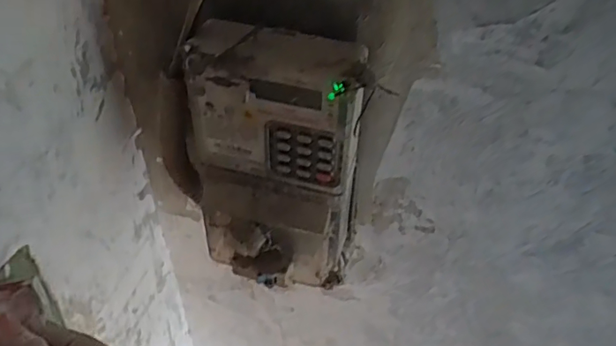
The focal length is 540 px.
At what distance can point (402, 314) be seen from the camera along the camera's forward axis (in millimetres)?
515

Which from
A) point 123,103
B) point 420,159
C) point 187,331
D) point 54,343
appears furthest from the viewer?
point 187,331

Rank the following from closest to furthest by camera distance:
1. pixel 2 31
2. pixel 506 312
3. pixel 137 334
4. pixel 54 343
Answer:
1. pixel 2 31
2. pixel 54 343
3. pixel 506 312
4. pixel 137 334

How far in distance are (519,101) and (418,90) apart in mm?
62

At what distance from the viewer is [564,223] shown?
1.287 feet

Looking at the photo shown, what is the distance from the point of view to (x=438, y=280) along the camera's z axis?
0.47 meters

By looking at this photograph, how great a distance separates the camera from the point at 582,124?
33.3 centimetres

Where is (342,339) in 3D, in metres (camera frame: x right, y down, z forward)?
(0.038, 0.180, 0.587)

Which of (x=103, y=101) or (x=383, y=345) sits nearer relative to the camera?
(x=103, y=101)

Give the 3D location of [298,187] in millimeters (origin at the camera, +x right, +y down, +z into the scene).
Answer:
(-6, 10, 379)

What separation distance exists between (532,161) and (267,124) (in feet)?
0.58

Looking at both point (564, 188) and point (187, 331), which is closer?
point (564, 188)

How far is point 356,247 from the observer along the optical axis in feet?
1.56

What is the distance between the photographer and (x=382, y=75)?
35.3 cm

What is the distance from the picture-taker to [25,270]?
374 mm

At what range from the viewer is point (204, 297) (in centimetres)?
61.6

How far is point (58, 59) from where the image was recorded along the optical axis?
352 millimetres

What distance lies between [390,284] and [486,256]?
3.78 inches

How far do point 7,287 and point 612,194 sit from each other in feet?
1.31

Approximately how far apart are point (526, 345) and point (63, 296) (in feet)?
1.31

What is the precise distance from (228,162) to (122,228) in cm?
15.4

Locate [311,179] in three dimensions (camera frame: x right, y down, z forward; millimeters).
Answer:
(2, 5, 372)

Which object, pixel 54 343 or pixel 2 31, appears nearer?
pixel 2 31
